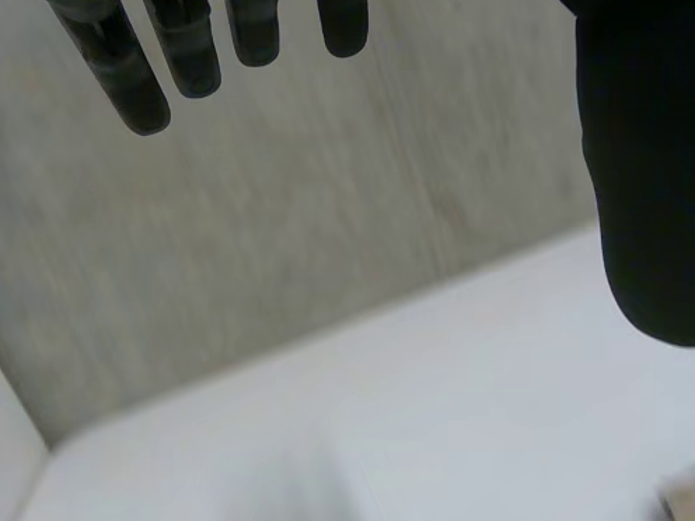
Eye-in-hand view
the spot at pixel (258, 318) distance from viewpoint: 0.723 m
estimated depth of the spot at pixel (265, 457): 0.527 m
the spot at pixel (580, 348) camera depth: 0.526 m
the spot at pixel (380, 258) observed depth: 0.740 m
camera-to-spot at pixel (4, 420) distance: 0.631 m
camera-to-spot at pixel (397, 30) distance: 0.670 m
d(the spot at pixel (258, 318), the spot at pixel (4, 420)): 0.307 m
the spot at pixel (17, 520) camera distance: 0.572 m
